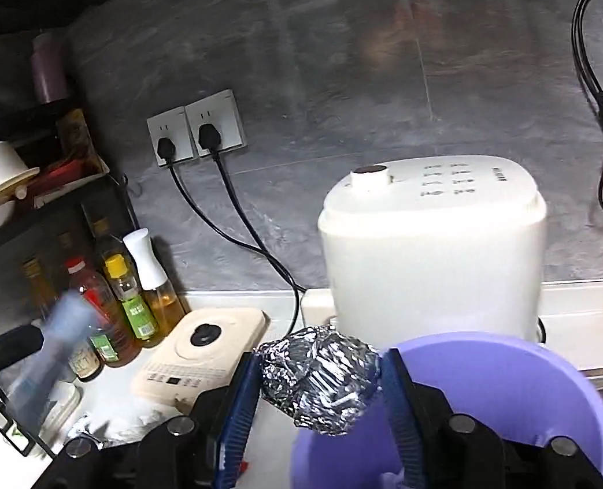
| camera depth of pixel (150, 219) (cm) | 63 |
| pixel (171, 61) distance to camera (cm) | 48 |
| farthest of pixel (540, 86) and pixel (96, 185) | pixel (96, 185) |
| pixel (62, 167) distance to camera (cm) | 48 |
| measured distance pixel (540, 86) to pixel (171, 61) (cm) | 52 |
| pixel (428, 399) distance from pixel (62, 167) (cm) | 61 |
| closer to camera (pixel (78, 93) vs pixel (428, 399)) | pixel (428, 399) |
